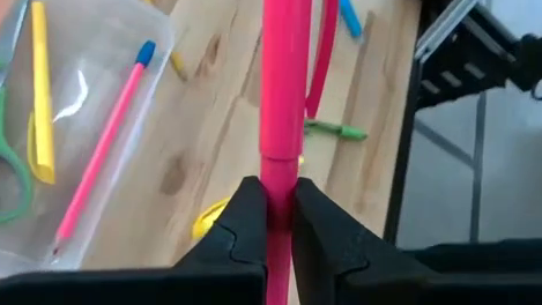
### How far does the camera sit from the yellow marker at pixel (39, 96) in centimeters? Number only.
25.7

### How far does the camera sit from the pink pen at pixel (282, 50) in centimeters? Number only.
8.4

### How far does the camera sit from the pink pencil at pixel (104, 148) in centimeters? Number only.
28.2

### How far does the camera sit from the spot at (370, 25) in centimeters? Number only.
49.7

